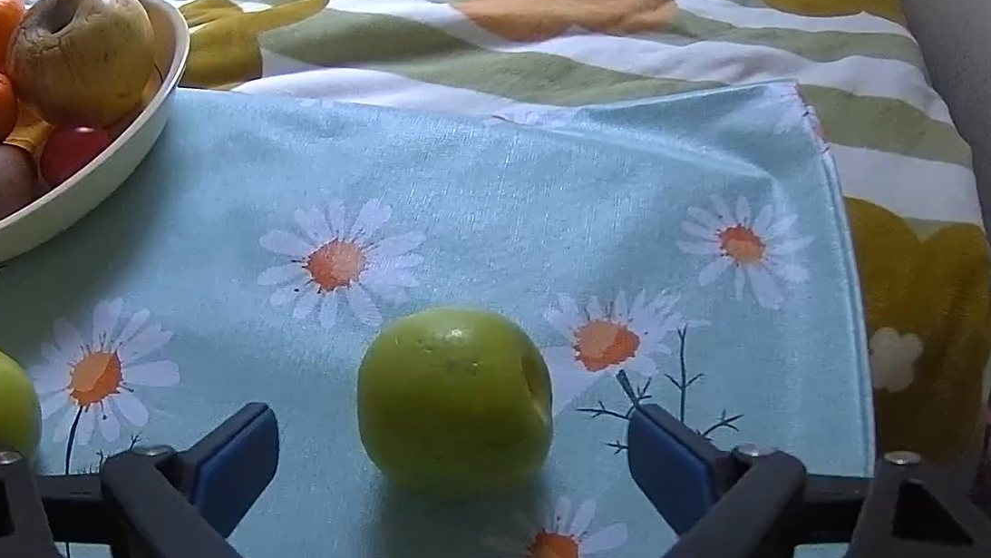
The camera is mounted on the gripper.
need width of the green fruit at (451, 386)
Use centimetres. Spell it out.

five centimetres

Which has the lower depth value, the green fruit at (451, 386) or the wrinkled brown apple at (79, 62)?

the green fruit

